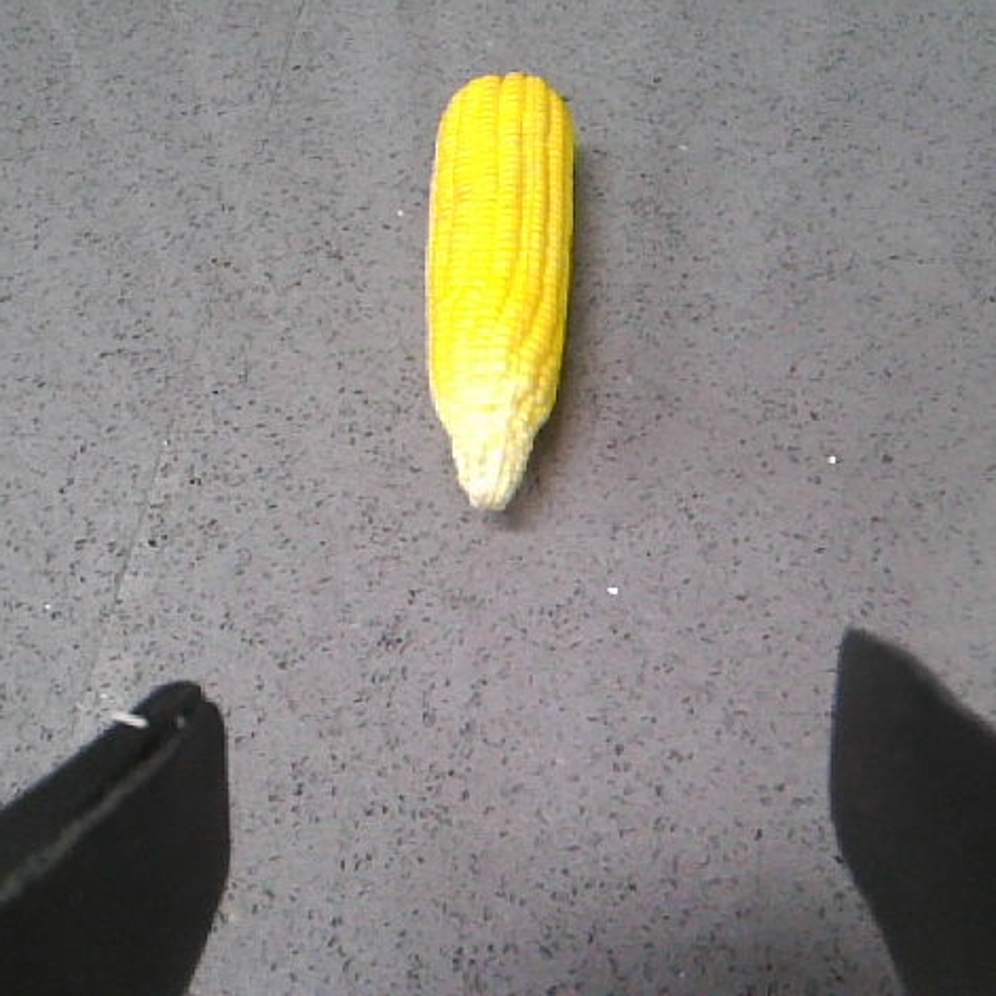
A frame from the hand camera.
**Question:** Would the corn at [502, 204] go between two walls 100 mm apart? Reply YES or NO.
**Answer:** YES.

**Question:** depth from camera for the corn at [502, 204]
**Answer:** 346 mm.

